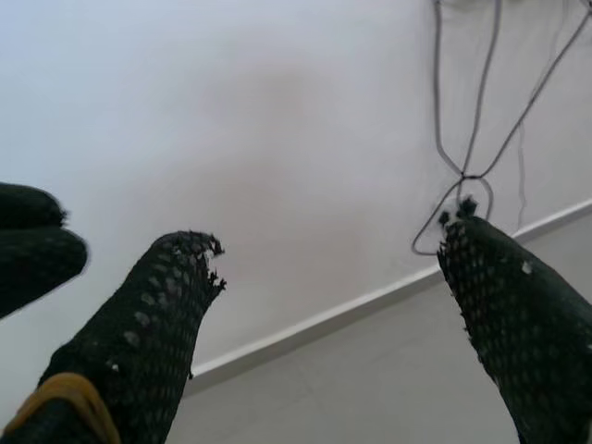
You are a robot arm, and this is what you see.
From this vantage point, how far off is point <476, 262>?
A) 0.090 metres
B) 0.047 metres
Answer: A) 0.090 metres
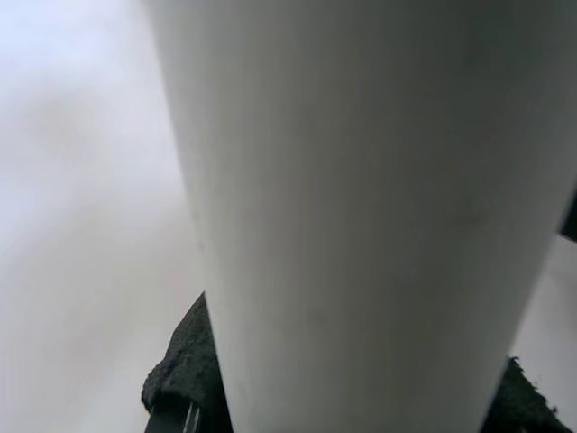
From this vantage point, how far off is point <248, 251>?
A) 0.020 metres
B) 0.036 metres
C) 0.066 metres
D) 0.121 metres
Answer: C) 0.066 metres
